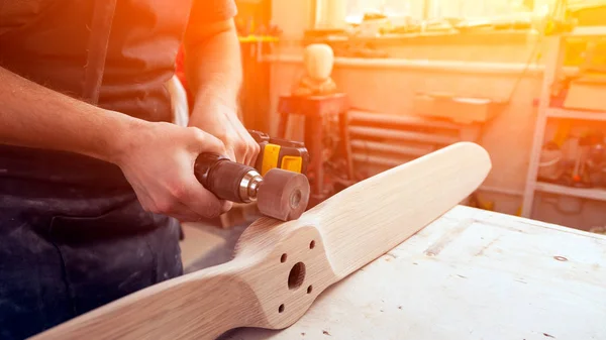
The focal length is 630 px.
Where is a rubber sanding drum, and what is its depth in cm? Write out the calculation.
Pixel: (283, 195)
Edges: (257, 200), (309, 189)
Size in the image = √((309 − 257)² + (200 − 189)²) = 53 px
Physical size ≈ 6.1 cm
Distance from the camera = focal length × physical size ÷ size in the image = 630 × 6.1 ÷ 53 = 72.5 cm
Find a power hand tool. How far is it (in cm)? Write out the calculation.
Pixel: (262, 179)
Edges: (194, 171), (308, 182)
Size in the image = √((308 − 194)² + (182 − 171)²) = 115 px
Physical size ≈ 13.3 cm
Distance from the camera = focal length × physical size ÷ size in the image = 630 × 13.3 ÷ 115 = 72.9 cm
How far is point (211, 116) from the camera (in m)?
0.926
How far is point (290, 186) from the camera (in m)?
0.718
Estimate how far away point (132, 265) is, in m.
1.000
